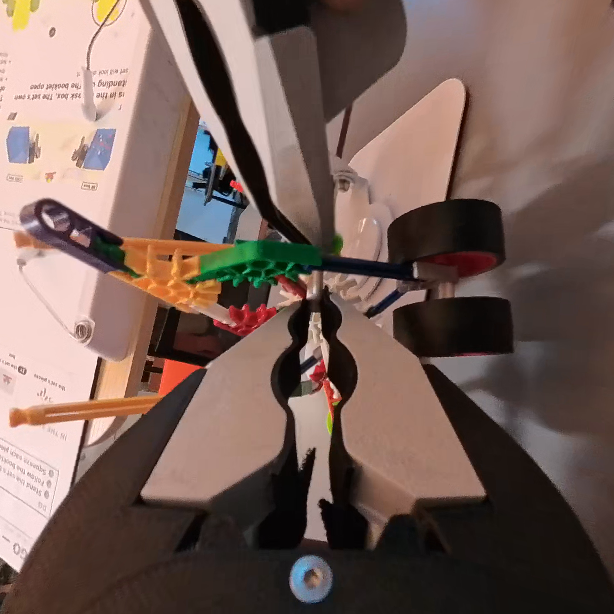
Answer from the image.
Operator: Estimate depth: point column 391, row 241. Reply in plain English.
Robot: About 14 centimetres from the camera.
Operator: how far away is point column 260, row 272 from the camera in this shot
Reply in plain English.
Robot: Depth: 12 centimetres.
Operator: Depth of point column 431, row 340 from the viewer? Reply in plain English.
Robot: Looks like 12 centimetres.
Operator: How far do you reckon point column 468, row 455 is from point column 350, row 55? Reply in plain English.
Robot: Just about 11 centimetres.
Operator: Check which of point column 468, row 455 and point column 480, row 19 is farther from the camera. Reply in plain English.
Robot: Point column 480, row 19 is deeper.
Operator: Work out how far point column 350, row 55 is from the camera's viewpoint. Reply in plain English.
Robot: Roughly 11 centimetres from the viewpoint.
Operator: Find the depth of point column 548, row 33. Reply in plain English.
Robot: 18 centimetres, roughly.
